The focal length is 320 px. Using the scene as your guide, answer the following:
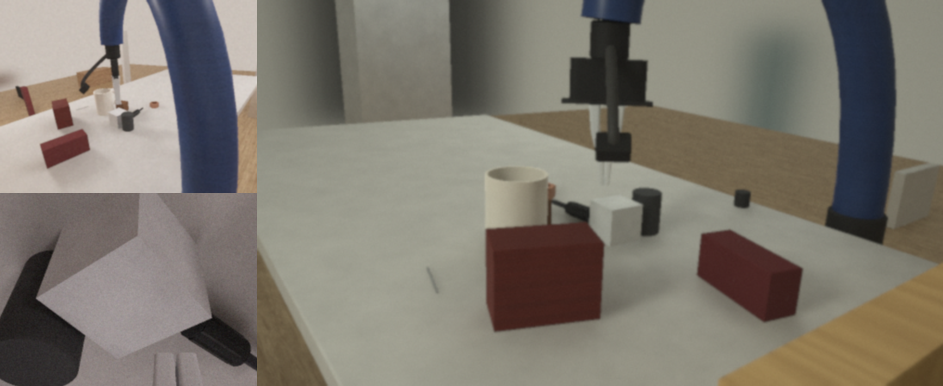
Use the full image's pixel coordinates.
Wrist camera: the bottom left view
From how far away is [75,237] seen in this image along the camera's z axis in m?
0.147

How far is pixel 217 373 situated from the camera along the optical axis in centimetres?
26.0

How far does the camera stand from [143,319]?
13.8 centimetres

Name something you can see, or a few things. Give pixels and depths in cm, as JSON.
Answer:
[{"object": "screwdriver", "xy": [225, 344], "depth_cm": 19.9}, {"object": "cylinder", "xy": [33, 337], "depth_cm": 13.7}]

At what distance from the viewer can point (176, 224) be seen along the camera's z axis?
0.512 ft

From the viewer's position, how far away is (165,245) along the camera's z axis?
12.8 centimetres

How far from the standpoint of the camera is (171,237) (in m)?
0.139

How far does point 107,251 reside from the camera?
0.116m

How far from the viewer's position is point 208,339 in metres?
0.195
